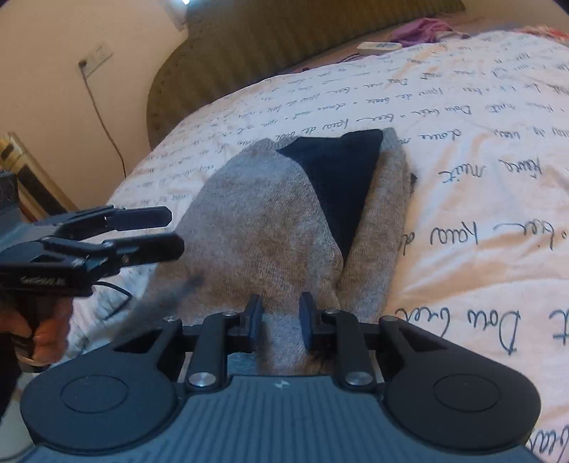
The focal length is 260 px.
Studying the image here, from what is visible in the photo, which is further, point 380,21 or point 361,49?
point 380,21

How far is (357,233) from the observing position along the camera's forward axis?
16.0 cm

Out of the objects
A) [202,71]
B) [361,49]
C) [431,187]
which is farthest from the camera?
[202,71]

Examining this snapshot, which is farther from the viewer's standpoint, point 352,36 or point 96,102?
point 352,36

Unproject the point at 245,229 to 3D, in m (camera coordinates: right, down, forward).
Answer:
(-0.025, -0.007, 0.183)

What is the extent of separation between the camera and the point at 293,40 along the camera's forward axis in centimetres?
90.9

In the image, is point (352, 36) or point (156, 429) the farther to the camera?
point (352, 36)

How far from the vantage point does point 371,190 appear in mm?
175

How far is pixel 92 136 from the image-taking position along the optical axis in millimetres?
817

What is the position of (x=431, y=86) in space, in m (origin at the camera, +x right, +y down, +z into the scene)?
(0.223, -0.227, 0.301)

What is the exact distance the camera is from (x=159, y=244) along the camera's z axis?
18.1cm

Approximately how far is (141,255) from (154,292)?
0.042 m

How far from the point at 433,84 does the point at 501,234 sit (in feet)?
0.971

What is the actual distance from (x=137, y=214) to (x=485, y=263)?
0.275m

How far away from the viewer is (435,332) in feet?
0.401

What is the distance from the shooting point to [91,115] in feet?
2.556

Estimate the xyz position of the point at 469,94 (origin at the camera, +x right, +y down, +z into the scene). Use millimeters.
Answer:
(250, -193, 249)

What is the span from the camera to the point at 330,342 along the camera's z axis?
0.287 ft

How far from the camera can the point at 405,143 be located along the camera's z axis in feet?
0.790

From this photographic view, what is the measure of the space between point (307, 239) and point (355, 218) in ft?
0.113

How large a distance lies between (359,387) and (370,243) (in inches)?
4.42

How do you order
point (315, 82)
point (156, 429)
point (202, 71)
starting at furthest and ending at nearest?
point (202, 71) > point (315, 82) > point (156, 429)

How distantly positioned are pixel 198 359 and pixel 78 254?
131 mm
